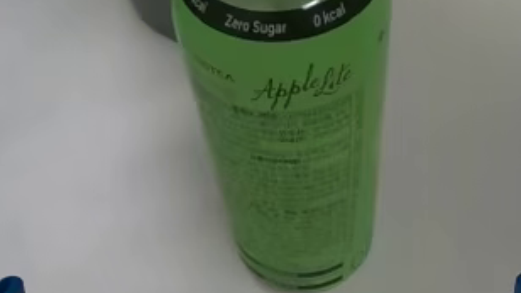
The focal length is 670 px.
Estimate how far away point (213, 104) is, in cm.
19.3
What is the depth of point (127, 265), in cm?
30.4
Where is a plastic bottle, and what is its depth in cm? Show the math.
Location: (283, 68)
Endpoints: (176, 35), (388, 35)
Span in pixels = 388 - 176 = 212 px
Physical span ≈ 5.8 cm
Depth = focal length × physical span / span in pixels = 670 × 5.8 / 212 = 18.3 cm
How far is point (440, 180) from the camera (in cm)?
31.8
